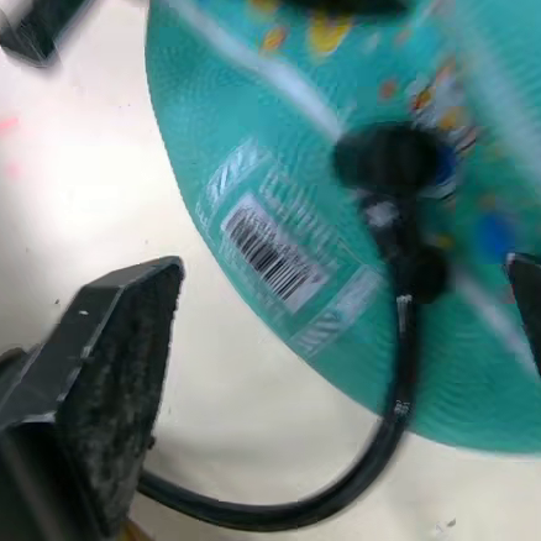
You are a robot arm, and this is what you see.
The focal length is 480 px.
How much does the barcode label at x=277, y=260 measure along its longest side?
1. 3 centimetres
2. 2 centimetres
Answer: 1. 3 centimetres
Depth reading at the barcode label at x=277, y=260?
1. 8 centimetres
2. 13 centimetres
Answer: 2. 13 centimetres
